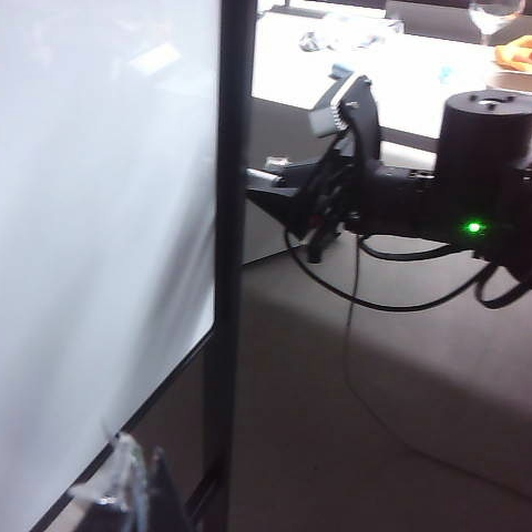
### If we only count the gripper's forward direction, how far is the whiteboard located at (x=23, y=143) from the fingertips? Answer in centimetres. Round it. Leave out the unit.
20

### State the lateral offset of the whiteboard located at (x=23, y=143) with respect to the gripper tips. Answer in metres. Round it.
left: 0.08

